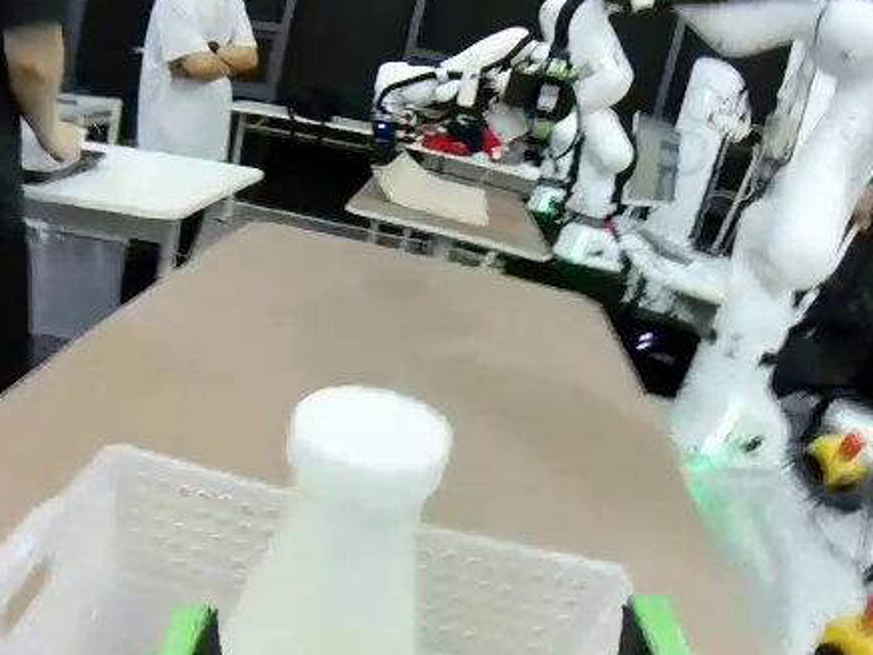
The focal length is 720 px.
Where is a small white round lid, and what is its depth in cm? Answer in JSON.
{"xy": [367, 443], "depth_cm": 21.7}
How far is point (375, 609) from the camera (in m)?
0.237
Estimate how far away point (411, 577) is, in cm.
24.6
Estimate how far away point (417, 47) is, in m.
4.354
